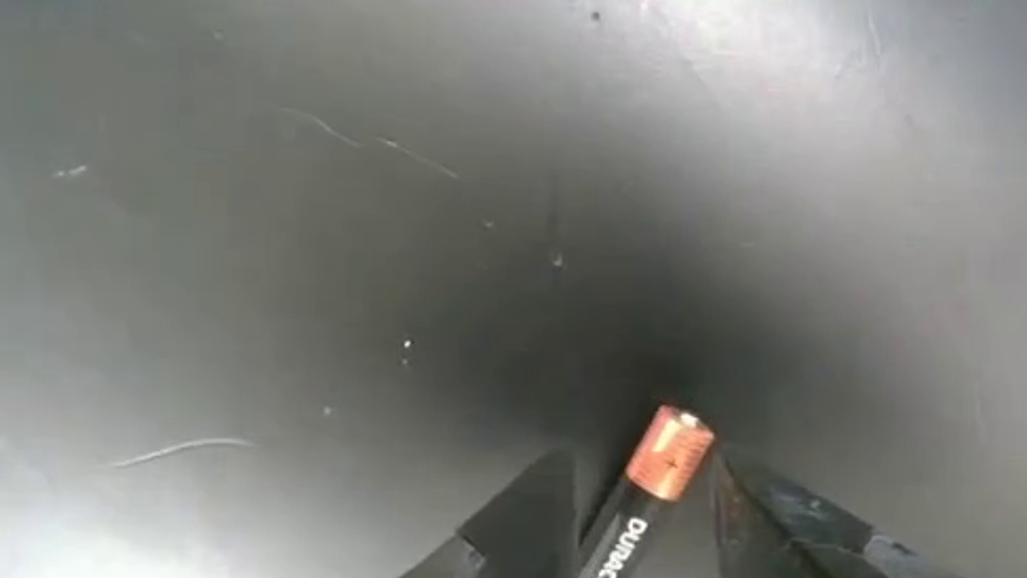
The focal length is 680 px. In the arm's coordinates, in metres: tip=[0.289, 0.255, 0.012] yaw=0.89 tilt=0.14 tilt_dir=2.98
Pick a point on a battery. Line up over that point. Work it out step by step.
Battery: pixel (675, 444)
Spot straight below the gripper: (640, 447)
Gap right in the picture ≈ 0.007 m
Gap up in the picture ≈ 0.001 m
Picture right, in the arm's axes = (cos(yaw), sin(yaw)) = (cos(0.89), sin(0.89)) = (0.629, 0.777)
Picture up, in the arm's axes = (-sin(yaw), cos(yaw)) = (-0.777, 0.629)
Move = gap right × picture right + gap up × picture up = 0.007 × (0.629, 0.777) + 0.001 × (-0.777, 0.629) = (0.004, 0.006) m
Target = tip + move = (0.289, 0.255) + (0.004, 0.006) = (0.293, 0.261) m
Length of the move = √(0.004² + 0.006²) = 0.007 m
Already lined up (within 0.02 m)? 0.007 < 0.02, so yes
